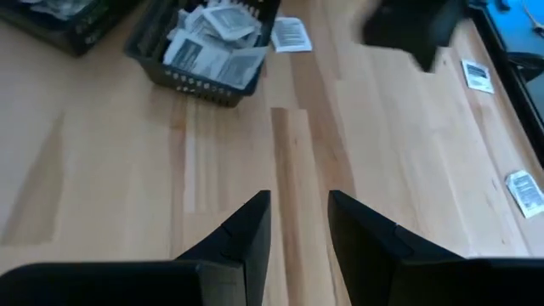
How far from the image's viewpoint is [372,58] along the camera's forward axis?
0.386 metres

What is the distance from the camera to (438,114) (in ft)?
1.250

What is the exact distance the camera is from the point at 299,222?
267 mm

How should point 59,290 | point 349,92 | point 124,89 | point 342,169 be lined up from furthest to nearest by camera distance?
point 349,92
point 342,169
point 124,89
point 59,290

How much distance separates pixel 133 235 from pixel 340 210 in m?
0.199

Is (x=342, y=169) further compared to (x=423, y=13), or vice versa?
(x=342, y=169)

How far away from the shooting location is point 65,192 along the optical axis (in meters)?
0.220

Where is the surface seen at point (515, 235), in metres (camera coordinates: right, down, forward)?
(0.295, 0.102, 0.338)

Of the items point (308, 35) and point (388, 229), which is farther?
point (308, 35)

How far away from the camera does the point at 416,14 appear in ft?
0.562

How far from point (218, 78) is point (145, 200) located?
0.441 ft

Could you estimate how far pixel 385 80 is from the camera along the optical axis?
0.376 m

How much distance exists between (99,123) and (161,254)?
13.1cm

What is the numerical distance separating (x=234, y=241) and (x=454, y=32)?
0.215 metres

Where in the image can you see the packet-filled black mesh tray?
(204, 53)

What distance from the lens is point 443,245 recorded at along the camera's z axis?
0.995 feet

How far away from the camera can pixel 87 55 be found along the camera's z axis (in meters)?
0.268

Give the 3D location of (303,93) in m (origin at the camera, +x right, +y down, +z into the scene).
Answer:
(0.031, -0.071, 0.328)
